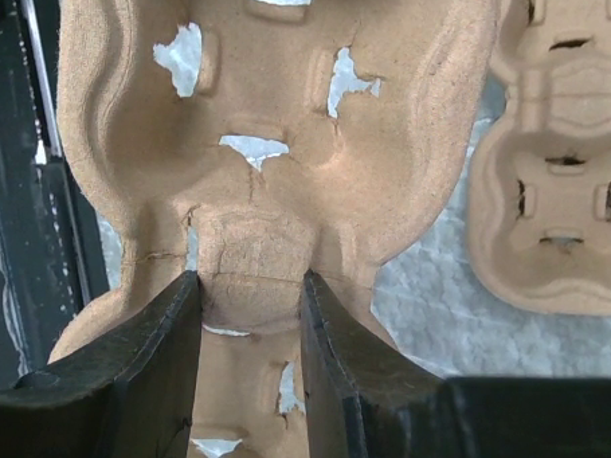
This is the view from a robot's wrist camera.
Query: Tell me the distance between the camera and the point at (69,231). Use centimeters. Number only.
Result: 42.6
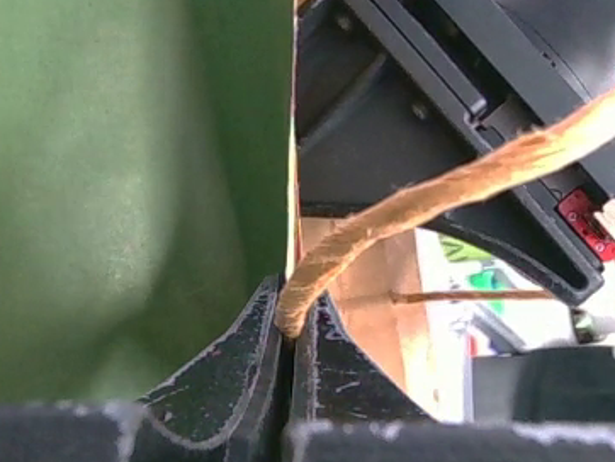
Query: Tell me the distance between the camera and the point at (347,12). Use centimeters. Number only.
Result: 16.7
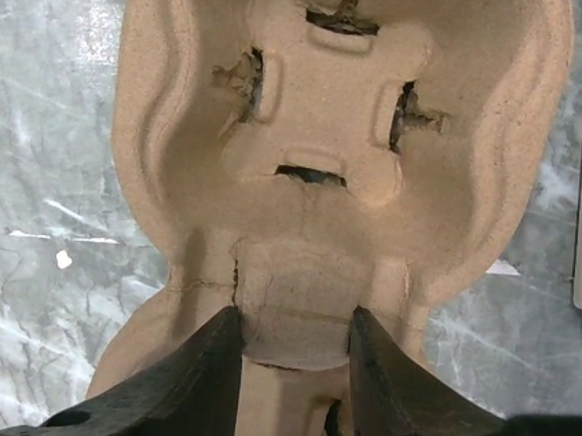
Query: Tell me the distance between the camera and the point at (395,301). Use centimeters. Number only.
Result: 14.5
